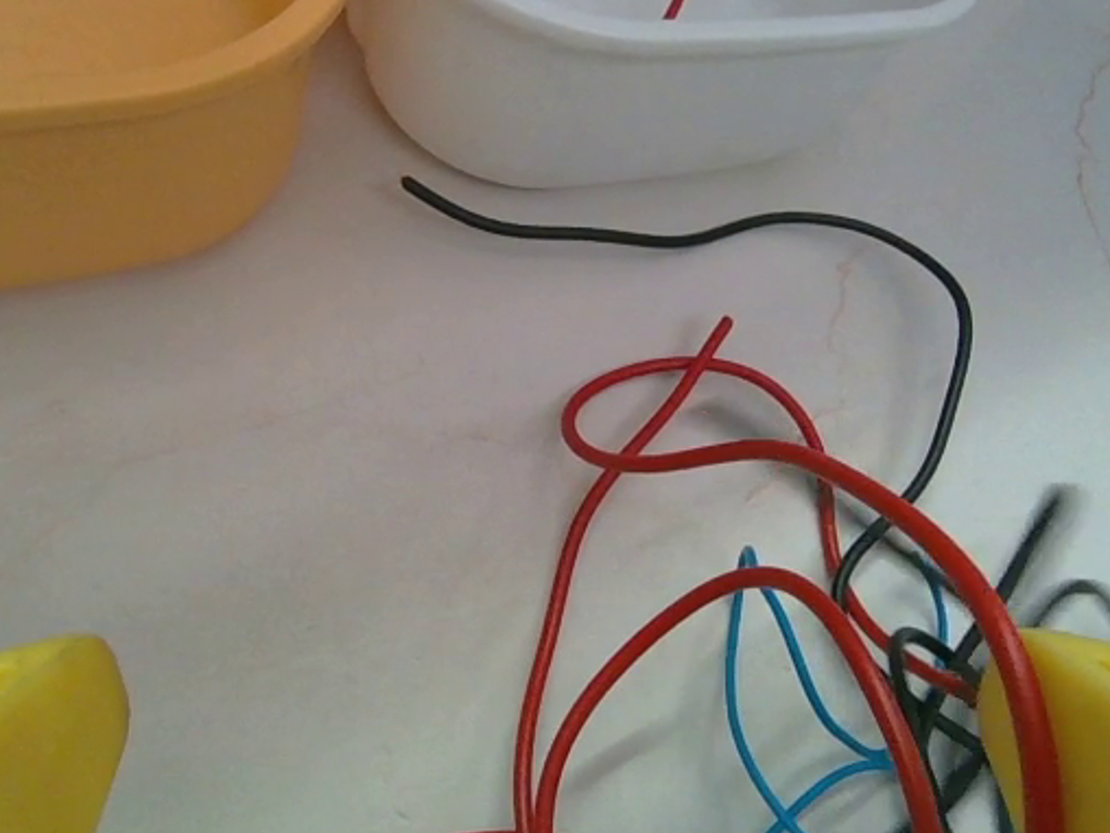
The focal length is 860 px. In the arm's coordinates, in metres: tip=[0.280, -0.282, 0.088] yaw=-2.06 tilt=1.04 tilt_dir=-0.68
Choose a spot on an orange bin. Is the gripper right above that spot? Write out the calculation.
Orange bin: pixel (55, 162)
Where the gripper would land: (431, 760)
Gap right in the image ≈ -0.074 m
Gap up in the image ≈ 0.076 m
Image right, in the arm's axes = (cos(yaw), sin(yaw)) = (cos(-2.06), sin(-2.06)) = (-0.470, -0.883)
Image up, in the arm's axes = (-sin(yaw), cos(yaw)) = (0.883, -0.470)
Move = gap right × image right + gap up × image up = -0.074 × (-0.470, -0.883) + 0.076 × (0.883, -0.470) = (0.102, 0.030) m
Goal = tip + move = (0.280, -0.282) + (0.102, 0.030) = (0.382, -0.252) m
Length of the move = √(0.102² + 0.030²) = 0.106 m
Lined up (within 0.02 m)? 0.106 ≥ 0.02, so no
